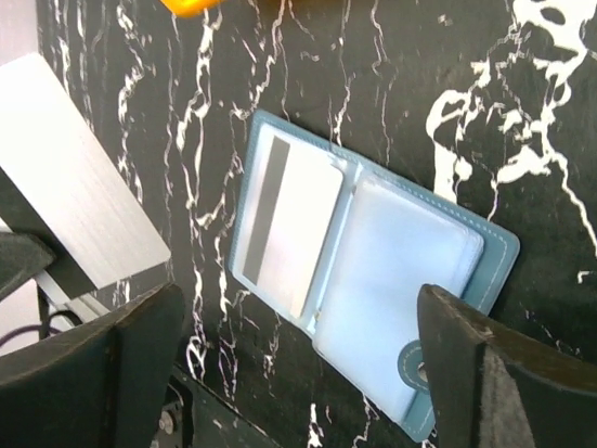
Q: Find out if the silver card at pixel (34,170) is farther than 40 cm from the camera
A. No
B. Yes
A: A. No
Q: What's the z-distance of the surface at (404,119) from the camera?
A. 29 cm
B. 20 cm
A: B. 20 cm
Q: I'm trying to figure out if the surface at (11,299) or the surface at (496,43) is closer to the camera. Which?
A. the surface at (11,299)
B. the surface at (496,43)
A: B. the surface at (496,43)
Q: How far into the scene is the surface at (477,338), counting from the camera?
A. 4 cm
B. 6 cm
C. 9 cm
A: C. 9 cm
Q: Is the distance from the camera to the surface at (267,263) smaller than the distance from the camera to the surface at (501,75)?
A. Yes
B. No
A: B. No
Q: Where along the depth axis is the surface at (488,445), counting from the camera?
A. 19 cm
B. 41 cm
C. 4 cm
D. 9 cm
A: D. 9 cm
